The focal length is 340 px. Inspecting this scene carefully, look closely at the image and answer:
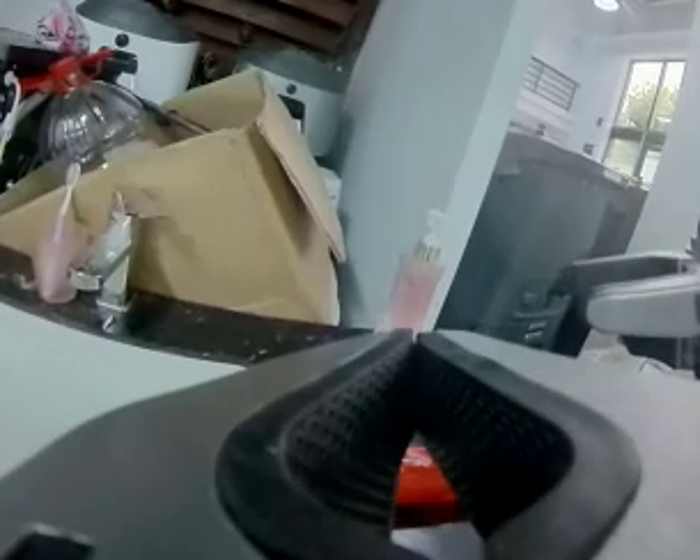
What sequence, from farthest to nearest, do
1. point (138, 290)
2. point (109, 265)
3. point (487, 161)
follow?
1. point (487, 161)
2. point (138, 290)
3. point (109, 265)

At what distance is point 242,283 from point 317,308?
14.0cm

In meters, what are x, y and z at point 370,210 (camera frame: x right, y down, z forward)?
(0.080, -0.279, 1.386)

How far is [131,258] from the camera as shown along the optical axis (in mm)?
517

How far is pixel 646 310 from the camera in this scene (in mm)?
162

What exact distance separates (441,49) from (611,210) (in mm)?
899

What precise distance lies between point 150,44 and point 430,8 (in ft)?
3.821

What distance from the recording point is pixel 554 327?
4.130 feet

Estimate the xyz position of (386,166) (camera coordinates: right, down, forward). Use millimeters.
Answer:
(138, -439, 1299)

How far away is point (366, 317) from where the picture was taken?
124.5cm

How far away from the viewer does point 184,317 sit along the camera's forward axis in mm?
543

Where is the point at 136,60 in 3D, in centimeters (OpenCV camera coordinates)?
(-84.6, -74.3, 105.1)

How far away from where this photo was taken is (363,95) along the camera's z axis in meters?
1.910

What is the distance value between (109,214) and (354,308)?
101.0 cm

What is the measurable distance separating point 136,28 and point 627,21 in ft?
7.098

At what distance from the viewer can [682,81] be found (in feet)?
2.584

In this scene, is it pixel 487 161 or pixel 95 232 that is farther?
pixel 487 161

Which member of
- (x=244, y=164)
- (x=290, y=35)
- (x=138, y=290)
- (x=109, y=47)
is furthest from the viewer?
(x=290, y=35)

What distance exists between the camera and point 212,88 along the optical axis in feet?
2.694

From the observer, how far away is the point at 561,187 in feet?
3.036

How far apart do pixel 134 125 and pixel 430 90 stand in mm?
885

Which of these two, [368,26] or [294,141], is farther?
[368,26]

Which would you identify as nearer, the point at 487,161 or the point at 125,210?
the point at 125,210
